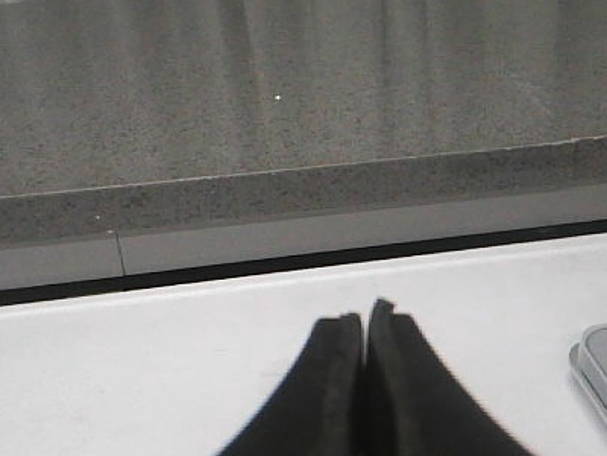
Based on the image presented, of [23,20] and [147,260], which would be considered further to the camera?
[23,20]

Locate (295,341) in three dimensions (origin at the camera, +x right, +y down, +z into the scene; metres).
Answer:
(-0.006, 0.082, 0.551)

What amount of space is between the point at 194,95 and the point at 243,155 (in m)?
0.16

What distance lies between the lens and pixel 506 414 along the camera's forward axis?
1.555 feet

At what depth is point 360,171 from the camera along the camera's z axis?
582 millimetres

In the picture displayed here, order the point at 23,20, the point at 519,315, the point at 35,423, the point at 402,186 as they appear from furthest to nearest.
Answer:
the point at 23,20 > the point at 402,186 > the point at 519,315 > the point at 35,423

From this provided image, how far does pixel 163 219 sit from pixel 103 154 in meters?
0.08

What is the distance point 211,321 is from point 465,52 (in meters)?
0.42

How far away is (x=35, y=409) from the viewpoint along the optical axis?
1.683 ft

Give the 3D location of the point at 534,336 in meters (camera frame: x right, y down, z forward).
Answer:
(0.167, 0.079, 0.533)

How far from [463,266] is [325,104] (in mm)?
201

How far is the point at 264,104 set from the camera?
700mm

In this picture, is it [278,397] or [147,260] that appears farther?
[147,260]

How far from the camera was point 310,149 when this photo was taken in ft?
1.99

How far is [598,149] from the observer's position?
59.4 centimetres

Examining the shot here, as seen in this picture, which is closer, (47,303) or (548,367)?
(548,367)

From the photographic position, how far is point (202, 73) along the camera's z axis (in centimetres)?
79.0

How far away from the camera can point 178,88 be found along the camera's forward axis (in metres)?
0.75

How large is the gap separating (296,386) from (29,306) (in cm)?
56.0

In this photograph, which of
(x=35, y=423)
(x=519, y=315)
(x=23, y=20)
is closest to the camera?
(x=35, y=423)

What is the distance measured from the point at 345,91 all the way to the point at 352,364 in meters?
0.63

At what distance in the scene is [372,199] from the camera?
0.60 metres

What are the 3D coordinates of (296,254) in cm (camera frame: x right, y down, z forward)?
(-0.6, 2.2, 62.6)
